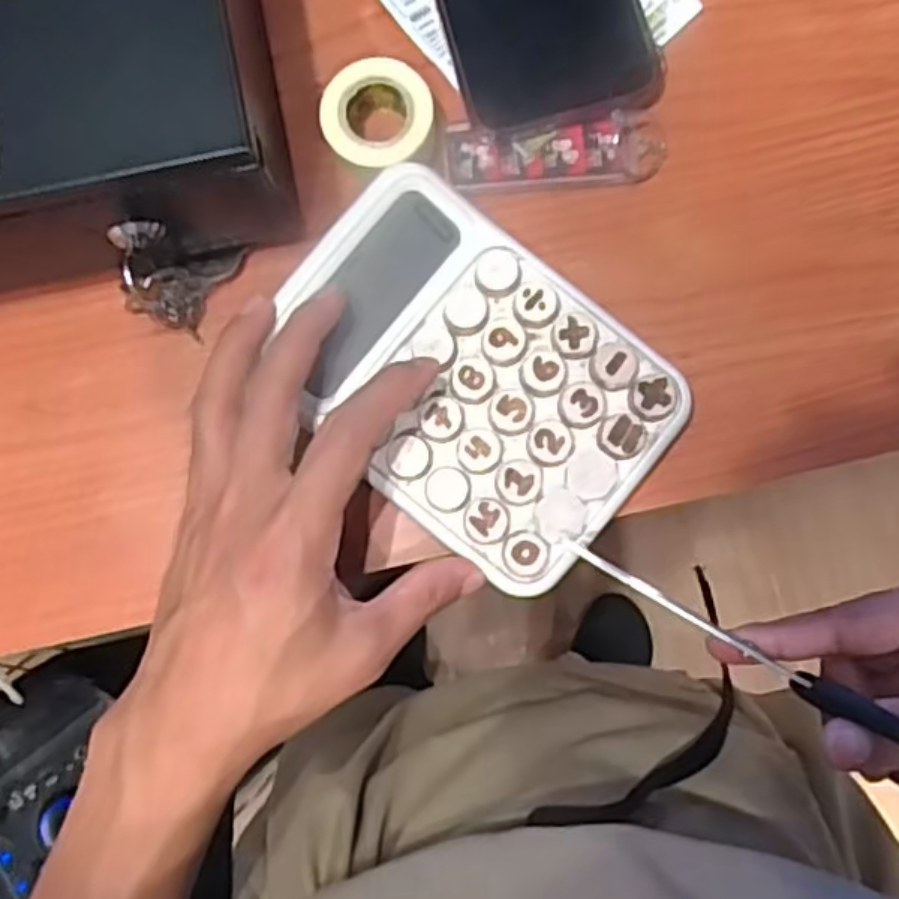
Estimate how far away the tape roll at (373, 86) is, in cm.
36.4
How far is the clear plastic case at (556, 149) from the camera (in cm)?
37.3
